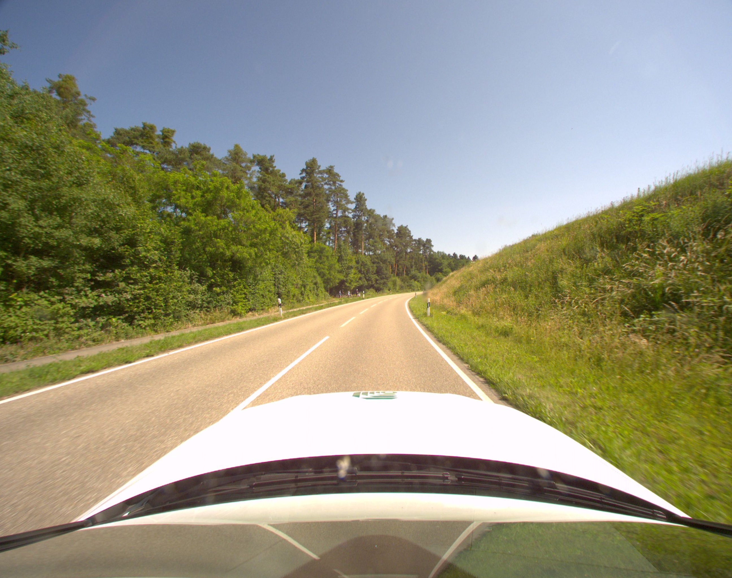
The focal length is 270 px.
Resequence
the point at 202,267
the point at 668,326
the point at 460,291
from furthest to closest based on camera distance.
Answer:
the point at 460,291, the point at 202,267, the point at 668,326

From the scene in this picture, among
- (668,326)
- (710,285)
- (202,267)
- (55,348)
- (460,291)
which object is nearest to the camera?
(668,326)

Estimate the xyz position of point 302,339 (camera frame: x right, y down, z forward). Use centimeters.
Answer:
(-208, 155, 830)

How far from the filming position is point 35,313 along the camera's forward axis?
26.5 feet

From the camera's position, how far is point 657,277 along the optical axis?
6.13m

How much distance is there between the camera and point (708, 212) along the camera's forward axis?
7134 mm

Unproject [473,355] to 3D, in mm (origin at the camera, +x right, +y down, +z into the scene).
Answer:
(2156, 1415, 5777)

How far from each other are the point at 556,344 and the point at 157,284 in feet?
47.2

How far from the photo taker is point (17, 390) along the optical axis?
157 inches

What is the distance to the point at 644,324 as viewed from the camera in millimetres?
5278

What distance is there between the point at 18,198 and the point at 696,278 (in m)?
16.2

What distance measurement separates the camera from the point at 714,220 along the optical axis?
21.7 ft

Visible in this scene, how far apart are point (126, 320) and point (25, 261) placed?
3.48 meters

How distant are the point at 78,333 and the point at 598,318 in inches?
593

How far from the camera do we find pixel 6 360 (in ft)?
22.9

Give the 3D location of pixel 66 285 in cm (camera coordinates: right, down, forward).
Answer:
(-1048, -8, 942)

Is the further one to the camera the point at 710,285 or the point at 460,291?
the point at 460,291

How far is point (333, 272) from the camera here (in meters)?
40.2

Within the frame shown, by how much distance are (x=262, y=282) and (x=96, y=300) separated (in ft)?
34.4

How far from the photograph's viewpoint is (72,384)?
436 cm

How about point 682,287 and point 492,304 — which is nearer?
point 682,287

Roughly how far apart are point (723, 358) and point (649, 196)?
9.60 m

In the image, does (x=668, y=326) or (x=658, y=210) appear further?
(x=658, y=210)
